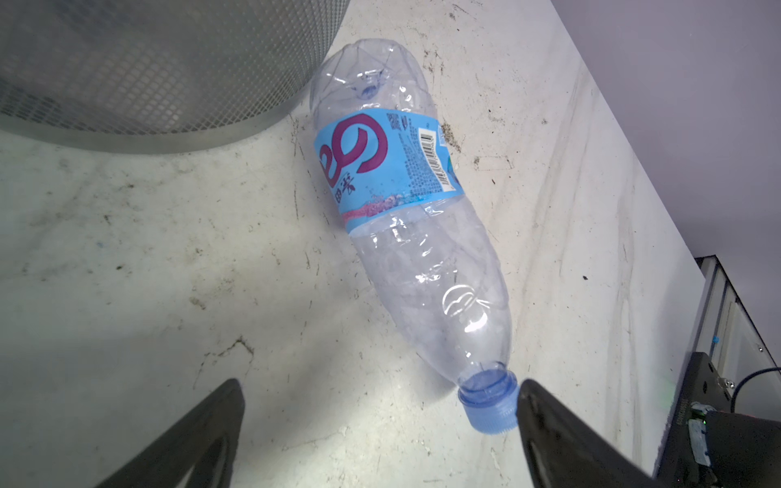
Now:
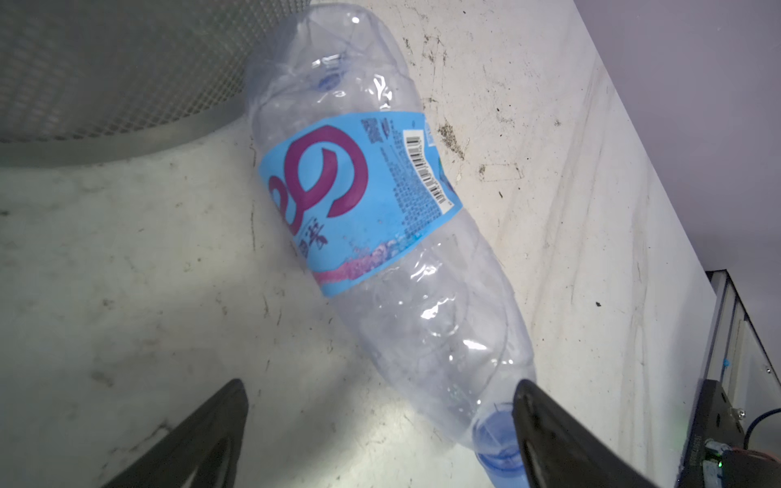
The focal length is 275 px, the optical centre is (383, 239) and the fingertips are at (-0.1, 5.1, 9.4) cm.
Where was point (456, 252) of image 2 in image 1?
[452, 221]
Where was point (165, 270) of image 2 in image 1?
[236, 230]
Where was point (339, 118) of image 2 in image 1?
[371, 110]
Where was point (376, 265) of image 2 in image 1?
[387, 209]
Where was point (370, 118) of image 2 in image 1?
[393, 113]
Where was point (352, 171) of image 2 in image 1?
[377, 144]
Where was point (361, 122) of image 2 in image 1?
[386, 115]
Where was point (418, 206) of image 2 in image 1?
[423, 178]
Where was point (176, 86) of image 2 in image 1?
[251, 94]
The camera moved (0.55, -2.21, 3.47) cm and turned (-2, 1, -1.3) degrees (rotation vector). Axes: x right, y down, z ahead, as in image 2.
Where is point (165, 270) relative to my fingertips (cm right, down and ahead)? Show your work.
In image 1: (236, 230)
Lens distortion: small
With the camera's turn undone = (236, 230) rotated by (2, -1, 1.3) degrees = (230, 217)
Disparity in x = 230 - 165 = 65 px
Pixels from centre = 230 - 383 = -153 px
Depth = (focal length * move right - pixels from centre * move ahead) / disparity = (275 * 0.55 - (-153) * 3.47) / 65 = (151.25 - (-530.91)) / 65 = 682.16 / 65 = 10.5 cm
Right of the camera = (x - centre x) * depth / focal length = (165 - 383) * 10.5 / 275 = -8.3 cm
Down from the camera = (y - centre y) * depth / focal length = (270 - 239) * 10.5 / 275 = 1.2 cm
Offset = (right, down, depth) - fingertips = (-8.3, 1.2, 10.5) - (-0.1, 5.1, 9.4) = (-8.2, -3.9, 1.1) cm
Between the fingers? no
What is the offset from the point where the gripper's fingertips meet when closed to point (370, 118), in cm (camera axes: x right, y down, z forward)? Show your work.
In image 1: (393, 113)
Lens distortion: small, but non-square pixels can throw off triangulation
Depth by eye: about 9.5 cm
Right of the camera: about -0.4 cm
Down from the camera: about -3.9 cm
Offset = (right, down, depth) - fingertips = (-0.4, -3.9, 9.5) - (-0.1, 5.1, 9.4) = (-0.3, -9.0, 0.1) cm
Between the fingers? no
